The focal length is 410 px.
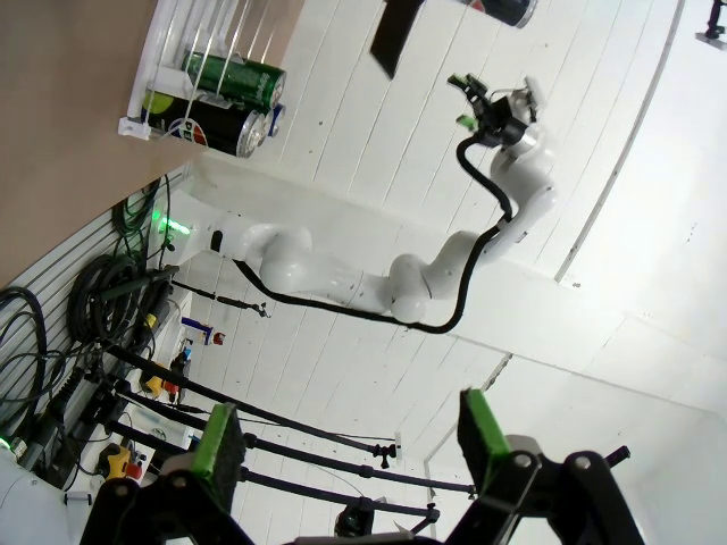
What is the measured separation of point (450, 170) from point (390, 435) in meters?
2.006

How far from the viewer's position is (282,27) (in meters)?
0.822

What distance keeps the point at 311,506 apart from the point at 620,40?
361.4 centimetres

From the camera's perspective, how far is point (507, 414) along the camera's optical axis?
2930 mm

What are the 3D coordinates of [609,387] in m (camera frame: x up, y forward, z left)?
(-0.900, 2.825, -2.018)

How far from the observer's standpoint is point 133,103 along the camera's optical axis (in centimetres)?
37.9

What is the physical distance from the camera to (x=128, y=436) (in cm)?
78.4

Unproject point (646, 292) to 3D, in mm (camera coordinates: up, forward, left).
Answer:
(-110, 2414, -2026)

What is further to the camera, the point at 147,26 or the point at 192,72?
the point at 192,72

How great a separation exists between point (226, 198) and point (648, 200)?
254.5cm

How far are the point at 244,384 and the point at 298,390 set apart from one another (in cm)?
37.8

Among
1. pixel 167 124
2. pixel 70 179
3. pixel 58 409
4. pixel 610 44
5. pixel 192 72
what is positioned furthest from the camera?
pixel 610 44

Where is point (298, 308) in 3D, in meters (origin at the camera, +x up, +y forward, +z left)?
(-0.190, 2.454, 0.375)

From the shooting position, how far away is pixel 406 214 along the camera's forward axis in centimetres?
218.6

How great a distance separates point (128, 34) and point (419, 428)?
10.085 ft

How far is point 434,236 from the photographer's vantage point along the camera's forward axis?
2.241 meters

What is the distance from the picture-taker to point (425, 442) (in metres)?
3.038

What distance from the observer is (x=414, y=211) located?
2182 mm

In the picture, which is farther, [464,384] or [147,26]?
[464,384]

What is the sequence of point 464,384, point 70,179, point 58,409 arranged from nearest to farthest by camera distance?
1. point 70,179
2. point 58,409
3. point 464,384

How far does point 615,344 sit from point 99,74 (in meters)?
3.204

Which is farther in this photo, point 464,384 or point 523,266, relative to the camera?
point 464,384

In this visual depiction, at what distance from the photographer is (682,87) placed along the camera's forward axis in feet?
5.729
